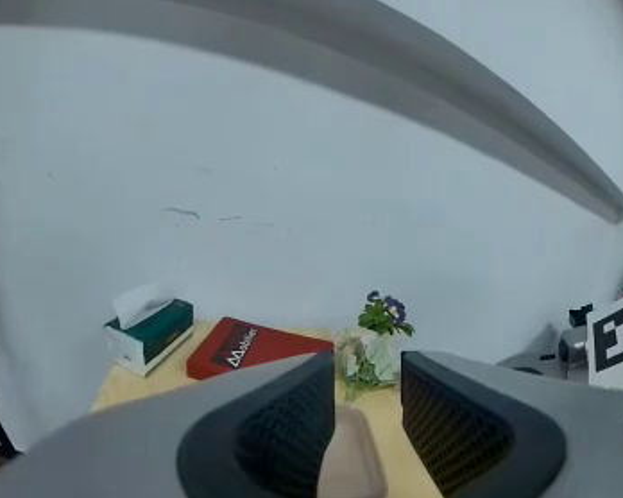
Q: At what distance from the camera does the spot at pixel (539,135) appear, in inches?
A: 27.8
Q: Which is the closer of the two, the spot at pixel (462,260) or the spot at pixel (405,11)?
A: spot at pixel (405,11)
Q: Depth estimate for the spot at pixel (525,24), please. Use inches.
A: 18.0
Q: Is it more than 35 in from the camera to the spot at pixel (222,169)?
A: No.
Q: What is the Euclidean distance between the spot at pixel (525,24) and the spot at pixel (593,176), in inches?
A: 36.6
Q: 80 in — is the spot at pixel (593,176) closer than that to the camera?
A: Yes.
